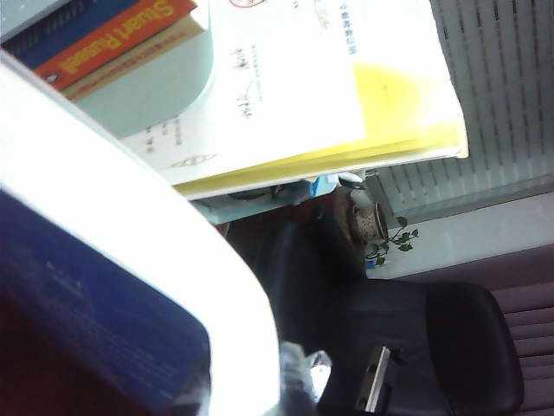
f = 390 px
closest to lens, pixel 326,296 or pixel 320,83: Pixel 320,83.
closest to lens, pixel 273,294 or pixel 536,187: Pixel 273,294.
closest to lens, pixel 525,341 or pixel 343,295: Pixel 525,341.
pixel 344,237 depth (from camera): 1.50 meters.
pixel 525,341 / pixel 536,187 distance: 0.71 meters.
